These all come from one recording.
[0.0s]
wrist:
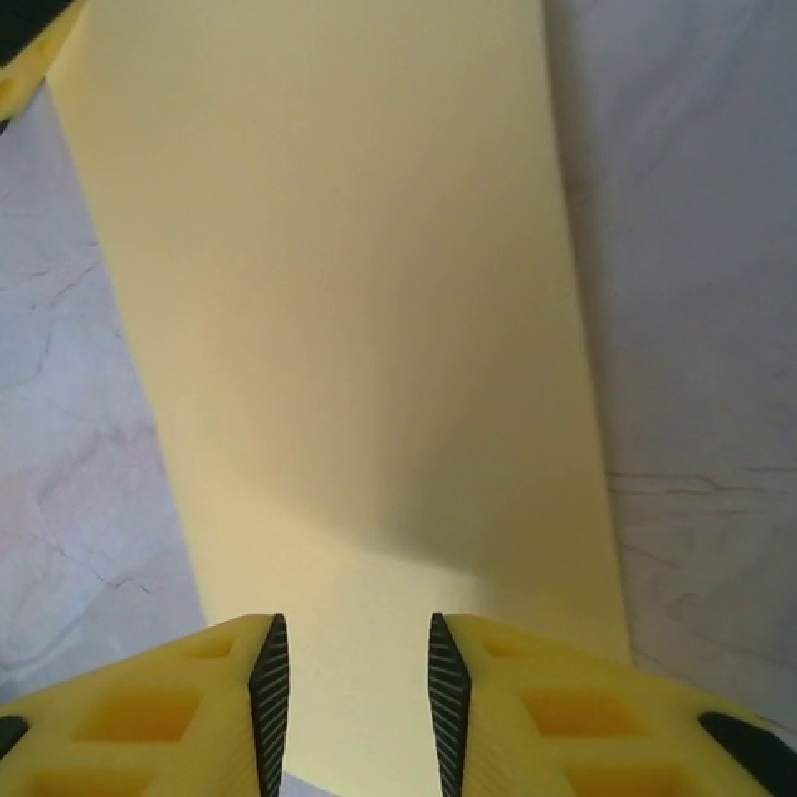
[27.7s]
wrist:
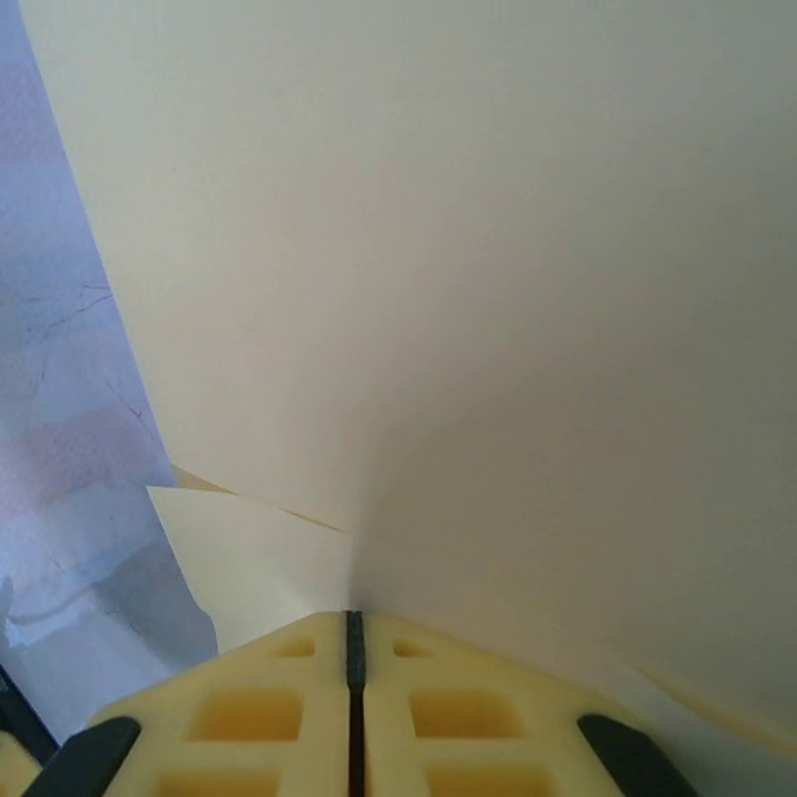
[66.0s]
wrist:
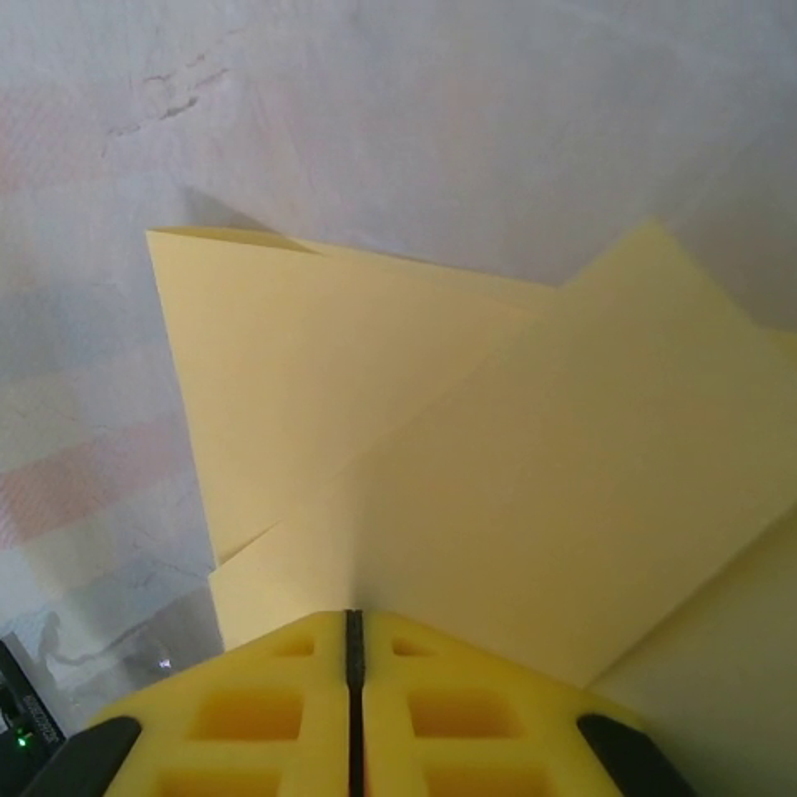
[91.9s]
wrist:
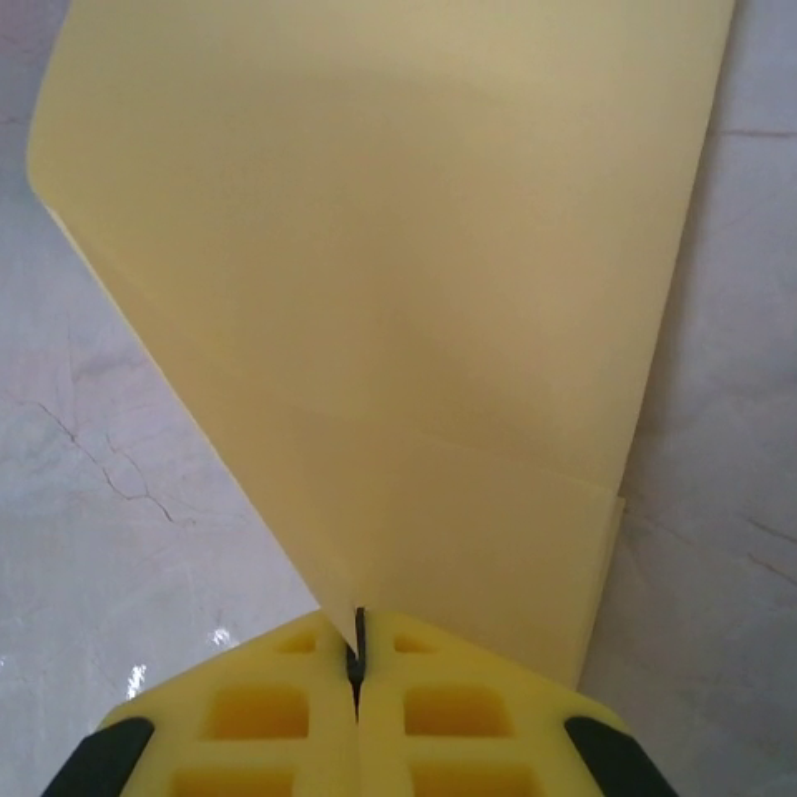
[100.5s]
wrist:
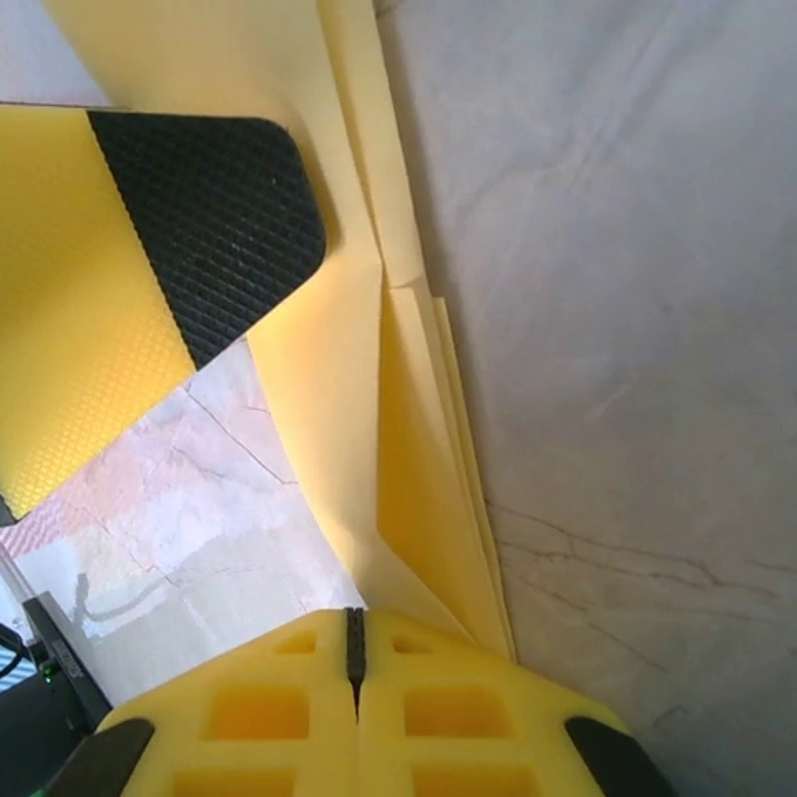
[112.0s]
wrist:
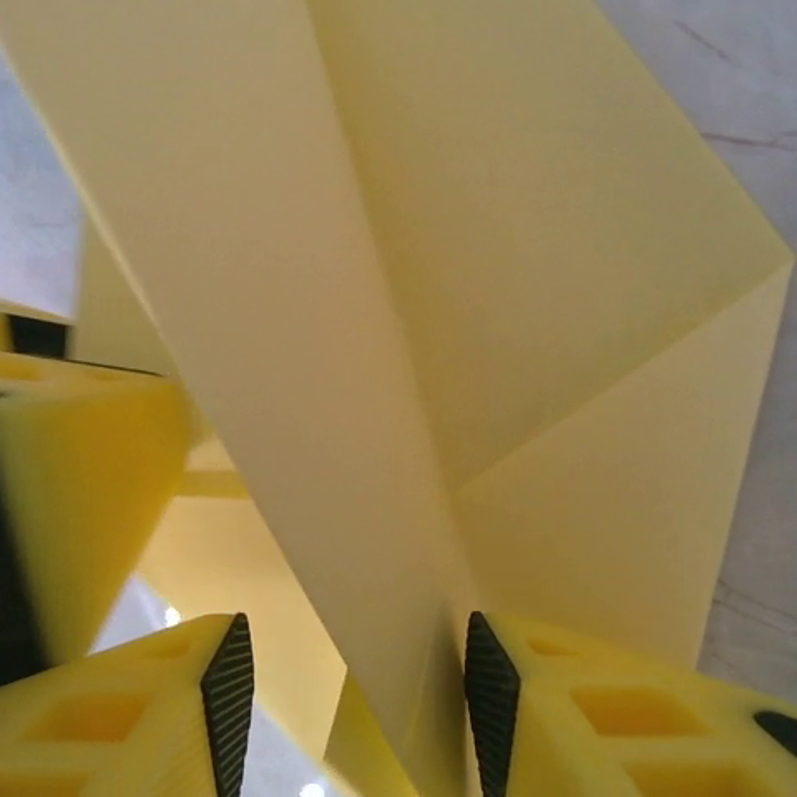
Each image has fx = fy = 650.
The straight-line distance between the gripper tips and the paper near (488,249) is 5.9 cm.
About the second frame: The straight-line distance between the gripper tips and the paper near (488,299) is 5.6 cm.
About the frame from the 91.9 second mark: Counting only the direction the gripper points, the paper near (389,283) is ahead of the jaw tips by 3.3 cm.
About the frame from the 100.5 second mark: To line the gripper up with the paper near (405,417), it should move 0.5 cm right and 3.9 cm up.
